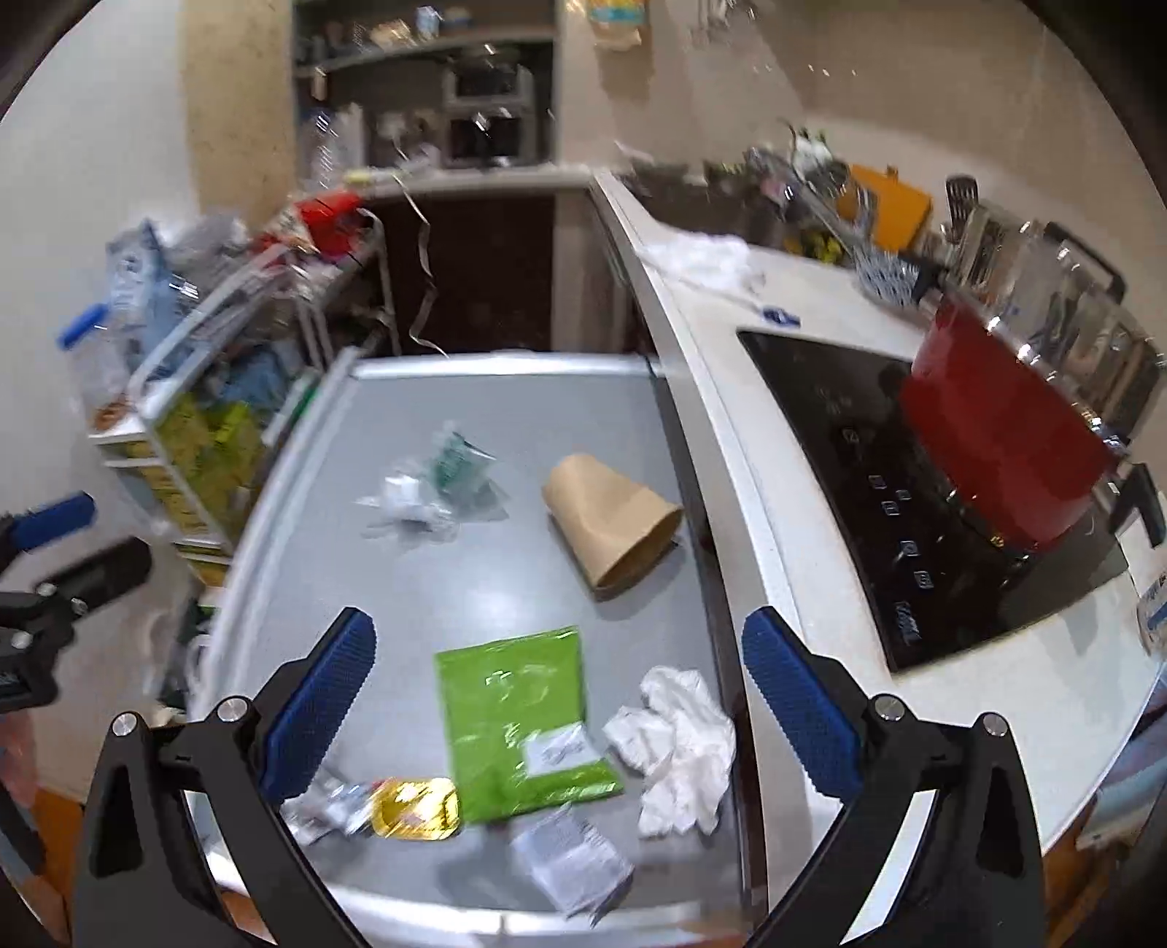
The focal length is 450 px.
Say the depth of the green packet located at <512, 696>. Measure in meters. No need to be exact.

0.25 meters

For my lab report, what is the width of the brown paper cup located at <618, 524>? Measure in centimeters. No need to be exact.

10 centimeters

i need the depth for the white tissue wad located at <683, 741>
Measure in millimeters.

205 millimeters

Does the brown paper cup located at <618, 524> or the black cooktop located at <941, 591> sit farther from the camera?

The brown paper cup

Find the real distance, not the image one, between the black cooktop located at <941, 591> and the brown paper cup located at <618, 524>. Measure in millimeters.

210 millimeters

